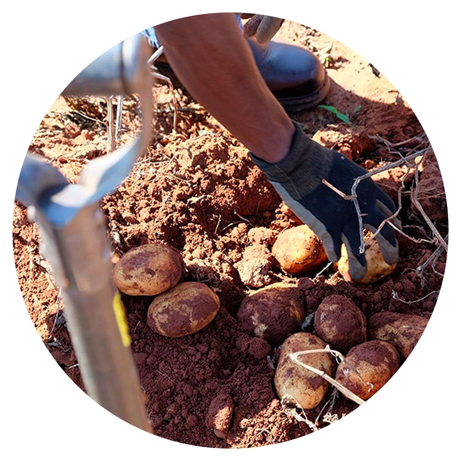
Which is the closer of the two, the work boot near (x=282, y=73) or the black and gray work glove near (x=330, y=203)?
Answer: The black and gray work glove.
the dirt-covered potato near (x=299, y=375), width
Answer: About 6cm.
In this image, is the glove cuff narrower than 20cm? (Y/N)
Answer: Y.
Can I get the width of the black and gray work glove near (x=330, y=203)?
Answer: About 10cm.
